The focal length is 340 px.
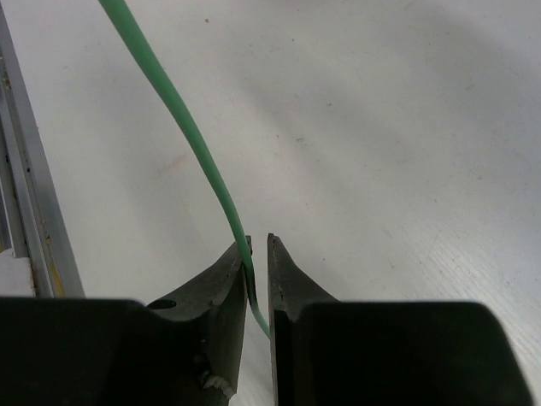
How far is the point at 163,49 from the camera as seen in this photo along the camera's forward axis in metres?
0.362

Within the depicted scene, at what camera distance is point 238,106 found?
1.015 ft

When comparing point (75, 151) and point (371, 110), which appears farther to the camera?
point (75, 151)

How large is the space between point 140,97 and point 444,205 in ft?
0.955

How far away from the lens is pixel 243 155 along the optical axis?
283 millimetres

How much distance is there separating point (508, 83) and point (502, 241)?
0.147 metres

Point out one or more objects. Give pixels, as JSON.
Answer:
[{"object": "cable", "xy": [182, 126]}]

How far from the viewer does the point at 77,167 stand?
0.991ft

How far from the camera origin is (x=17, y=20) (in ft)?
1.410

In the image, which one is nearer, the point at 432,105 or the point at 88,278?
the point at 88,278

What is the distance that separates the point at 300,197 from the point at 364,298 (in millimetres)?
87

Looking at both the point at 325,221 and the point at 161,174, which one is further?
the point at 161,174

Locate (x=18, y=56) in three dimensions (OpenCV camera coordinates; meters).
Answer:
(-0.297, -0.172, 0.394)

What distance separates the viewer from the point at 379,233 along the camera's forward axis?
0.773 feet

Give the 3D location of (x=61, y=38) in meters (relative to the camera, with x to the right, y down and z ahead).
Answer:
(-0.250, -0.197, 0.399)

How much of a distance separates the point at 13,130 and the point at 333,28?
354 millimetres

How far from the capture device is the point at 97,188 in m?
0.288

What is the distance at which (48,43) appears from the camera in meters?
0.398
